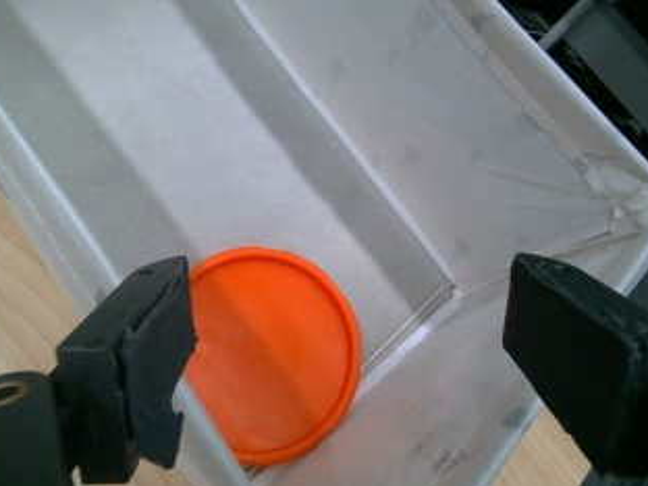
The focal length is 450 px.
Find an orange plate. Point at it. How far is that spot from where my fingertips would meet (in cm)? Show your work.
Where the fingertips would meet: pixel (348, 275), depth ~ 11.2 cm
Orange plate: pixel (273, 370), depth ~ 32.4 cm
Forward = object depth - fingertip depth = 32.4 - 11.2 = 21.2 cm
Right of the fingertips ~ -3.7 cm
Down from the fingertips ~ 8.1 cm
Distance = sqrt(forward**2 + right**2 + down**2) = sqrt(21.2**2 + (-3.7)**2 + 8.1**2) = 23.0 cm
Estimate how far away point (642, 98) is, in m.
1.358
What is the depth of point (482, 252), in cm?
37.8
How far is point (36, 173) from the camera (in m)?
0.140
